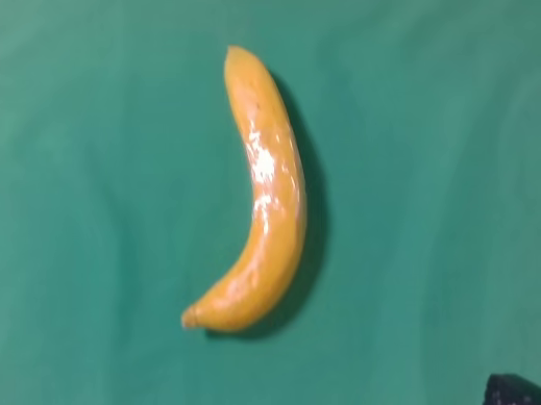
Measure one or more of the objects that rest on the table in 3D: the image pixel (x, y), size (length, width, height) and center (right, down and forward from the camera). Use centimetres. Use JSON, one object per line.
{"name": "yellow banana", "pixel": [268, 262], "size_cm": [17.7, 6.4, 3.0], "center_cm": [-0.9, -0.8, 38.9]}

